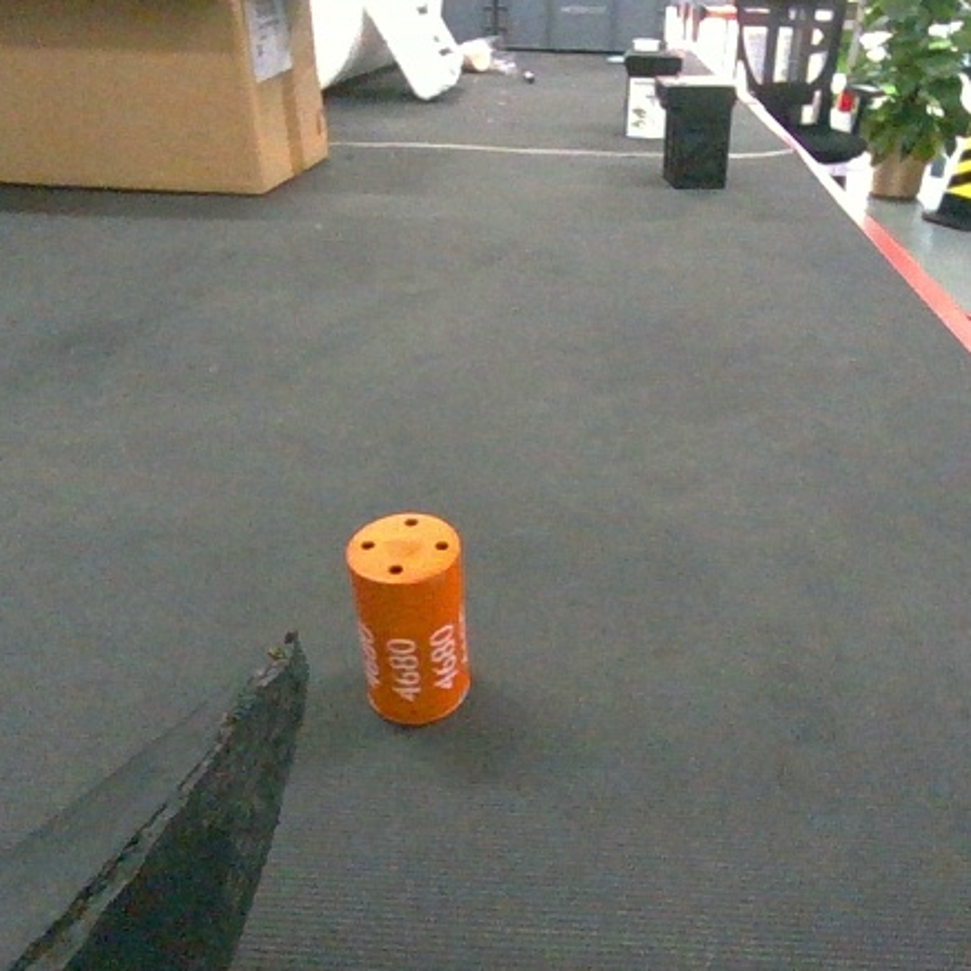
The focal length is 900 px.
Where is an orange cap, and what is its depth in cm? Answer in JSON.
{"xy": [406, 615], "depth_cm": 35.0}
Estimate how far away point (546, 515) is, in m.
0.526
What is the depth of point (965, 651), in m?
0.431
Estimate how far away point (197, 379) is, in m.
0.682
